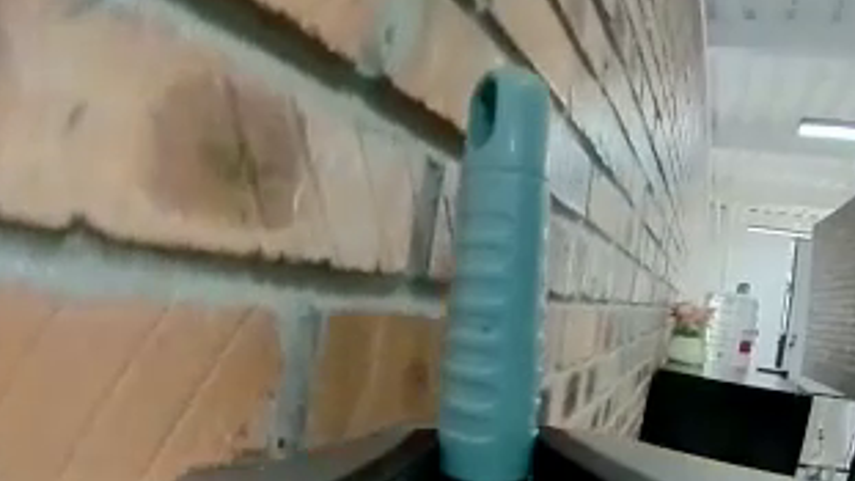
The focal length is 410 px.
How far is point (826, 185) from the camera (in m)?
4.370
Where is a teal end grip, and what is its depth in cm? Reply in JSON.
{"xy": [493, 265], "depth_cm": 9.7}
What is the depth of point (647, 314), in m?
0.783
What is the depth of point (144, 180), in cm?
7.8
